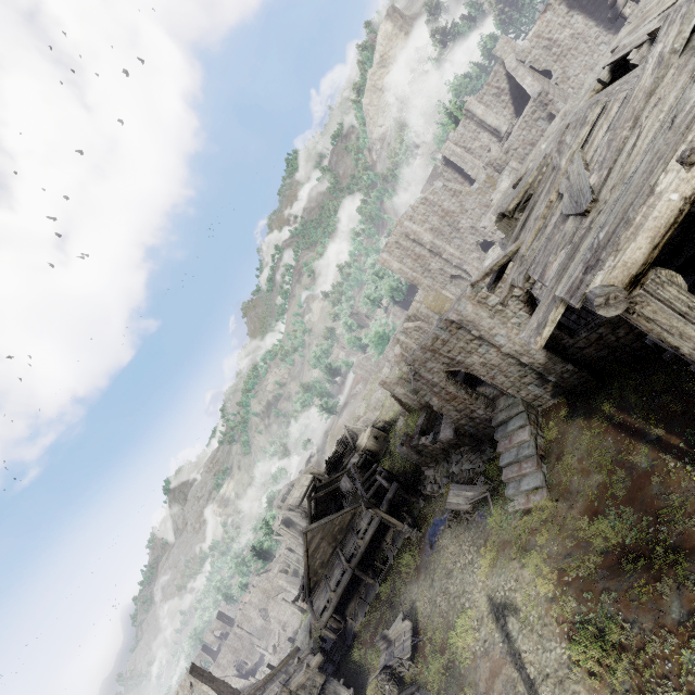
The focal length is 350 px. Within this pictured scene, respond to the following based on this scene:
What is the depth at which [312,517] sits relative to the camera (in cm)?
4041

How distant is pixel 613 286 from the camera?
3457mm

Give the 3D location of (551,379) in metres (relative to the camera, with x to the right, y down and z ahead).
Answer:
(9.92, 1.56, 16.94)

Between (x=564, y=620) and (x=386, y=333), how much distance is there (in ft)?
205

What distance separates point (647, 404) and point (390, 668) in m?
17.9

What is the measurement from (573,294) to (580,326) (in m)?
13.6

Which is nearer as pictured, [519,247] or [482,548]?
[519,247]

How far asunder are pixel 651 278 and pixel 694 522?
11.8 m

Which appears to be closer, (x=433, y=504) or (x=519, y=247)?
(x=519, y=247)

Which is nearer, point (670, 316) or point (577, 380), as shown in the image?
point (670, 316)

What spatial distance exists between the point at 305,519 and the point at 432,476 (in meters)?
40.1

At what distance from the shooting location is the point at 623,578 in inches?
437

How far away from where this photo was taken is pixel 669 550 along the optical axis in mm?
10500

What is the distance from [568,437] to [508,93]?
33.6 meters

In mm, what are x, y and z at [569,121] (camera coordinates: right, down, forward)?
(4164, -4245, 6516)

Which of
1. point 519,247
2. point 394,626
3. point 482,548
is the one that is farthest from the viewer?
point 394,626

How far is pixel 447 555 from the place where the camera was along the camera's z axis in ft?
66.4

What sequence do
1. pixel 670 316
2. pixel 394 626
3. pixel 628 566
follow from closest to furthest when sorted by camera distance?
pixel 670 316 < pixel 628 566 < pixel 394 626

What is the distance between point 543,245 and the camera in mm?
5367

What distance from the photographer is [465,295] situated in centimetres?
1617

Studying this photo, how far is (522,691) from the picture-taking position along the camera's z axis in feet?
39.1

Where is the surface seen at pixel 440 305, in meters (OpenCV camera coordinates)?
(10.26, -4.62, 38.41)

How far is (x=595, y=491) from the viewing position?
46.1ft
